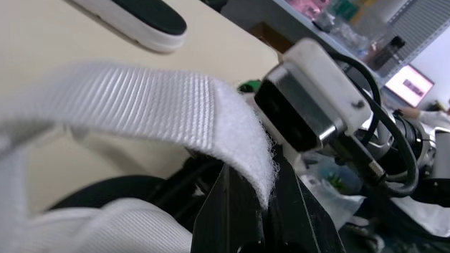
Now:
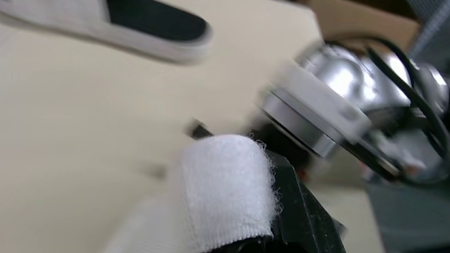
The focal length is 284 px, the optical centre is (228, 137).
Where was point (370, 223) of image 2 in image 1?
hidden
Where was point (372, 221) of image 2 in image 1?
hidden
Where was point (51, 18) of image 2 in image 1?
out of view
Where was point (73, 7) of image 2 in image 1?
out of view
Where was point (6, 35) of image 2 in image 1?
out of view
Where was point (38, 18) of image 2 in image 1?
out of view
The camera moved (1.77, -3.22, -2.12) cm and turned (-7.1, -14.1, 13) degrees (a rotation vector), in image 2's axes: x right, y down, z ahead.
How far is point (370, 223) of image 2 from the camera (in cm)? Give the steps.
In image 1: hidden, so can't triangulate
Estimated depth ≈ 24.4 cm
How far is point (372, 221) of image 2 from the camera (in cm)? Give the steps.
In image 1: hidden, so can't triangulate
Estimated depth ≈ 24.7 cm
